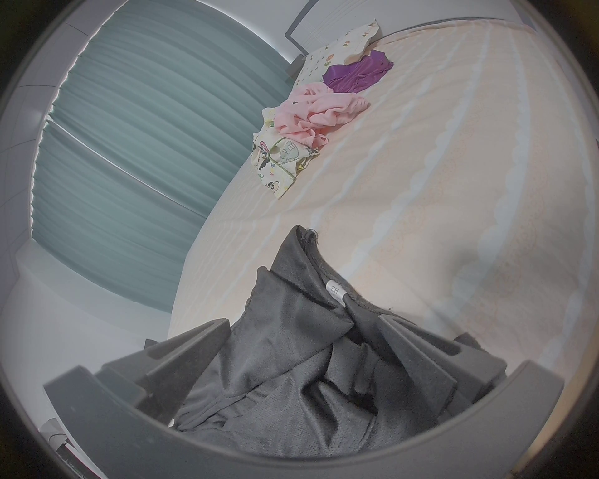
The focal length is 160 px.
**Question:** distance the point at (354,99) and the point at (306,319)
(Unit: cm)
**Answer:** It's about 34.4 centimeters.

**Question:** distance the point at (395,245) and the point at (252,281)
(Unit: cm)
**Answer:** It's about 20.3 centimeters.

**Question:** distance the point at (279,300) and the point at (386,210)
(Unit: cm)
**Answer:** It's about 12.6 centimeters.

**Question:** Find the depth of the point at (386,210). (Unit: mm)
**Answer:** Estimated at 131 millimeters.

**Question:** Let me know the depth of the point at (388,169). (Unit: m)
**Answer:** Roughly 0.147 meters from the viewpoint.

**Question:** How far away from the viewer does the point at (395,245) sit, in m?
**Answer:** It's about 0.113 meters away.

